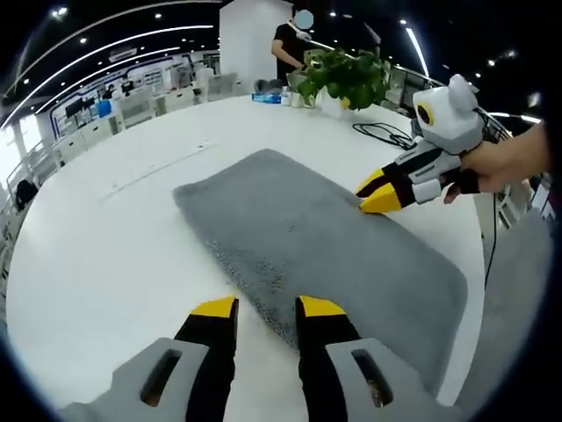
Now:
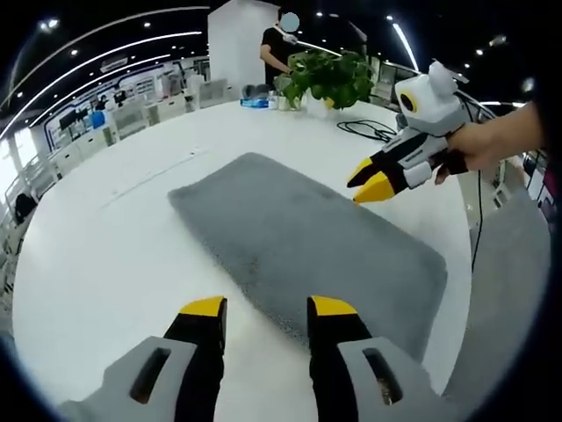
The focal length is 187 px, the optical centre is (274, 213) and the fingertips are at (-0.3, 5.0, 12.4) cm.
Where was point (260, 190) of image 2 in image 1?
[276, 192]
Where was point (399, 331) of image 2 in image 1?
[414, 349]
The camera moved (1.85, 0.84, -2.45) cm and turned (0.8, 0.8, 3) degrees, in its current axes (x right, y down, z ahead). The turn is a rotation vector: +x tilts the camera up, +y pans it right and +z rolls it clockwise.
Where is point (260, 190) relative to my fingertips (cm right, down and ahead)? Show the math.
In image 1: (276, 192)
Lens distortion: small
Corrected for the turn = (276, 192) rotated by (-0.8, -0.8, -3) degrees = (272, 195)
Disparity in x = 272 - 260 = 12 px
Pixels from centre = 272 - 274 = -2 px
Depth = (focal length · move right - pixels from centre · move ahead) / disparity = (187 · 1.85 - (-2) · (-2.45)) / 12 = (345.95 - 4.9) / 12 = 341.05 / 12 = 28.4 cm
Right of the camera = (x - centre x) · depth / focal length = (260 - 274) · 28.4 / 187 = -2.1 cm
Down from the camera = (y - centre y) · depth / focal length = (190 - 213) · 28.4 / 187 = -3.5 cm
Offset = (right, down, depth) - fingertips = (-2.1, -3.5, 28.4) - (-0.3, 5.0, 12.4) = (-1.8, -8.5, 16.0) cm
Is that point where the fingertips would close? no
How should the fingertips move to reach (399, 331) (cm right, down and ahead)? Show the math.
In image 1: (414, 349)
Lens distortion: too large to triangulate
Estimated depth ≈ 11.7 cm
Right of the camera ≈ 11.6 cm
Down from the camera ≈ 10.9 cm
Offset = (right, down, depth) - fingertips = (11.6, 10.9, 11.7) - (-0.3, 5.0, 12.4) = (11.9, 5.9, -0.7) cm
Is that point where the fingertips would close? no
